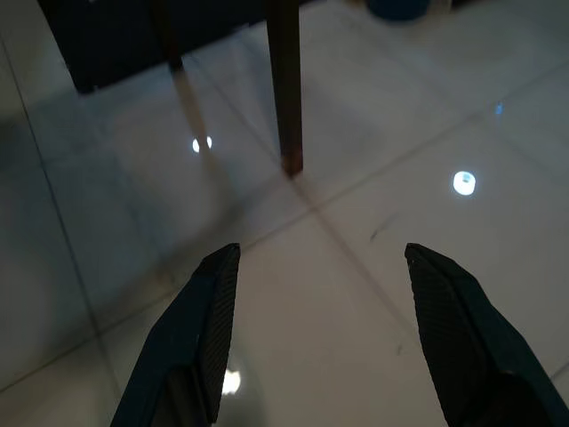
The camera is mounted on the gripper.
### Estimate the distance from the camera to the point at <211, 268>. A rough figure will do.
Around 9 cm.

### the point at <135, 181> further from lens than the point at <430, 54>
Reply YES or NO.
NO

### Find the depth of the point at <478, 140>. A rough figure will do.
85 cm or so.

